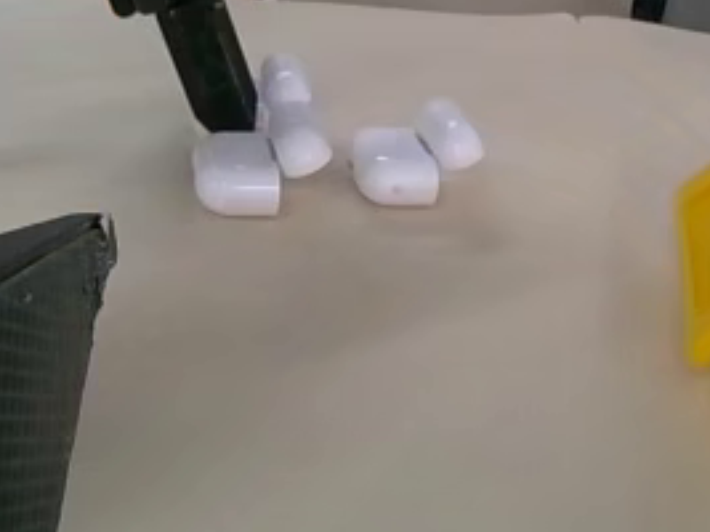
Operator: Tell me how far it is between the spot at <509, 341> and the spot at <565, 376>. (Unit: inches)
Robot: 1.0 in
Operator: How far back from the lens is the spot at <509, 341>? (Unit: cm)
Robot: 35.7 cm
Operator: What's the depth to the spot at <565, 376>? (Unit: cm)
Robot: 34.0 cm
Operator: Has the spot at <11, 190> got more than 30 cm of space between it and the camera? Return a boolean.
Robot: true
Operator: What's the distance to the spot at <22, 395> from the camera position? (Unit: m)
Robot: 0.082 m
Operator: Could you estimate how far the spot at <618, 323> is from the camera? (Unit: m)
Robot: 0.374 m
